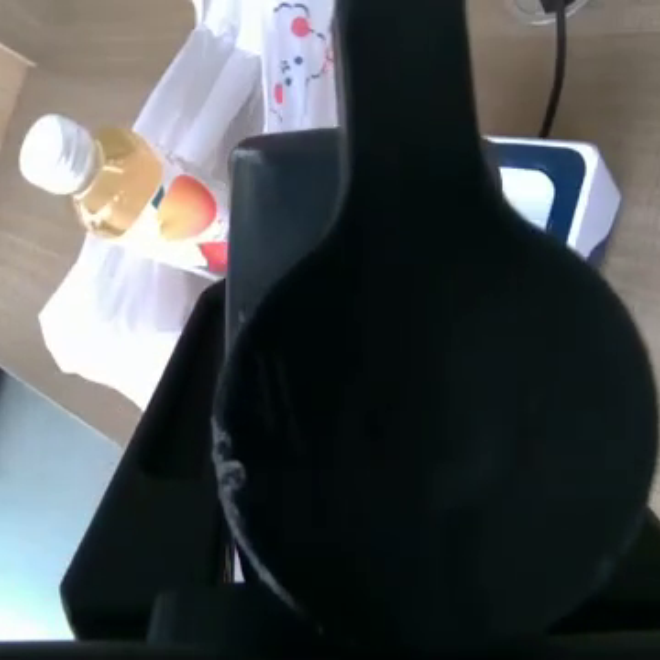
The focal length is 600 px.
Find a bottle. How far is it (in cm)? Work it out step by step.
Pixel: (145, 202)
Opposite edges: (107, 237), (151, 148)
Apparent size = √((151 − 107)² + (237 − 148)²) = 99 px
Real size ≈ 5.8 cm
Depth = focal length × real size ÷ apparent size = 600 × 5.8 ÷ 99 = 35.2 cm
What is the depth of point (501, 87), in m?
0.371
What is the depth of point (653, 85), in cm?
32.5
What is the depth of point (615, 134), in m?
0.330
